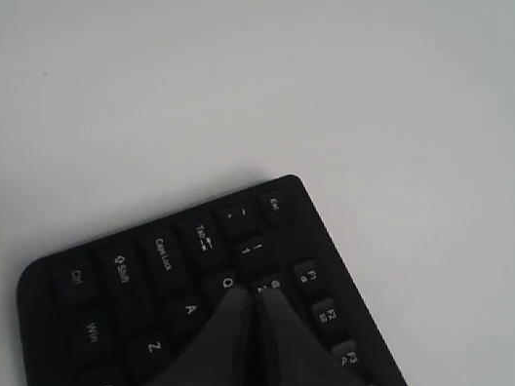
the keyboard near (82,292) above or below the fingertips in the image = above
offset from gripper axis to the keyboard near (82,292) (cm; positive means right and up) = -7.0, -2.9
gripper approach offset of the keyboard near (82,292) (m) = 0.080
